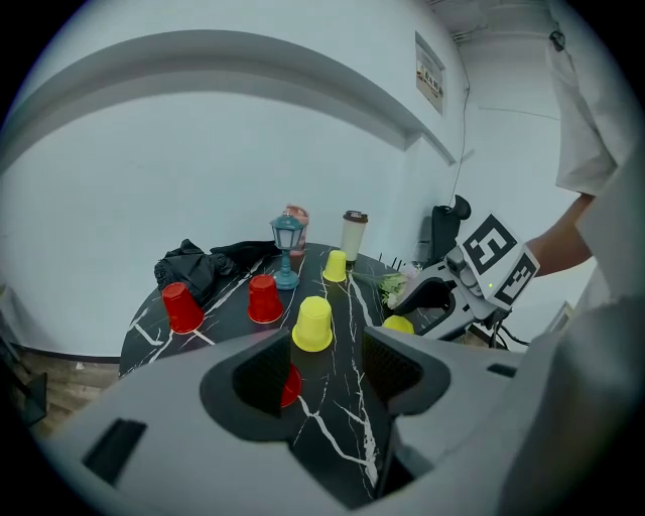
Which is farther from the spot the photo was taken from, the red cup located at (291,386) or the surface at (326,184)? the surface at (326,184)
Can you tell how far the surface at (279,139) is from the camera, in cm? around 50.7 cm
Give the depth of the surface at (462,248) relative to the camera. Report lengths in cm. around 14.7 cm
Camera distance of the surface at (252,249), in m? around 0.454 m
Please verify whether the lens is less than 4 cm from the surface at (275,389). no
